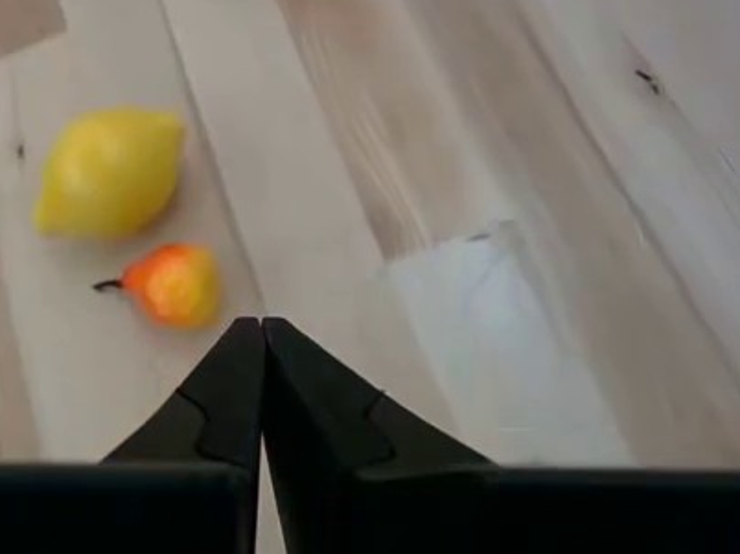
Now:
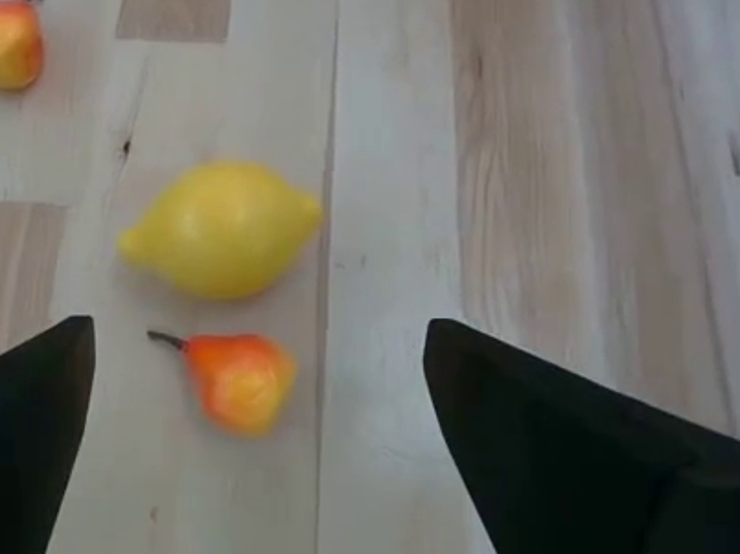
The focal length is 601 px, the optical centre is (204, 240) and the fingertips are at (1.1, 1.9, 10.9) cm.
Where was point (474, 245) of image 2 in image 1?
[328, 92]
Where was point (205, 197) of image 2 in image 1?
[81, 153]
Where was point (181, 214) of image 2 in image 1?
[66, 173]
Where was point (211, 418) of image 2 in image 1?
[162, 324]
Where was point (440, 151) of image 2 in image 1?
[273, 30]
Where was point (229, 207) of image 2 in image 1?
[104, 152]
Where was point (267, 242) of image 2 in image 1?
[142, 161]
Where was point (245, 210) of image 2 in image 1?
[117, 147]
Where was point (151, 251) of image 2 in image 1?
[59, 214]
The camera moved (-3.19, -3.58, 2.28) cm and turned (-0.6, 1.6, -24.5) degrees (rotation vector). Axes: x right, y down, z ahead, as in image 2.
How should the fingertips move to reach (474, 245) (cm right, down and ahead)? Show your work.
Same point in image 1: (328, 92)
Lens distortion: small
Without the rotation = (328, 92) rotated by (0.6, -1.6, 24.5) degrees = (363, 148)
Shift in x = 363 - 474 = -111 px
Pixels from centre = 363 - 204 = 159 px
Depth = (focal length * move right - pixels from centre * move ahead) / shift = (601 * (-3.19) - 159 * 2.28) / (-111) = (-1917.19 - 362.52) / (-111) = -2279.71 / (-111) = 20.5 cm
Right of the camera = (x - centre x) * depth / focal length = (474 - 204) * 20.5 / 601 = 9.2 cm
Down from the camera = (y - centre y) * depth / focal length = (245 - 240) * 20.5 / 601 = 0.2 cm
Offset = (right, down, depth) - fingertips = (9.2, 0.2, 20.5) - (1.1, 1.9, 10.9) = (8.1, -1.7, 9.6) cm
If I closed now, would that point be between the fingertips? no
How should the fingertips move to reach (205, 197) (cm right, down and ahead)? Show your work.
Same point in image 1: (81, 153)
Lens distortion: small
Without the rotation = (81, 153) rotated by (0.6, -1.6, 24.5) degrees = (113, 99)
Shift in y = 99 - 197 = -98 px
Pixels from centre = 99 - 240 = -141 px
Depth = (focal length * move down - pixels from centre * move ahead) / shift = (601 * (-3.58) - (-141) * 2.28) / (-98) = (-2151.58 - (-321.48)) / (-98) = -1830.1 / (-98) = 18.7 cm
Right of the camera = (x - centre x) * depth / focal length = (205 - 204) * 18.7 / 601 = 0.0 cm
Down from the camera = (y - centre y) * depth / focal length = (197 - 240) * 18.7 / 601 = -1.3 cm
Offset = (right, down, depth) - fingertips = (0.0, -1.3, 18.7) - (1.1, 1.9, 10.9) = (-1.1, -3.2, 7.8) cm
If I closed now, would that point be between the fingertips? no
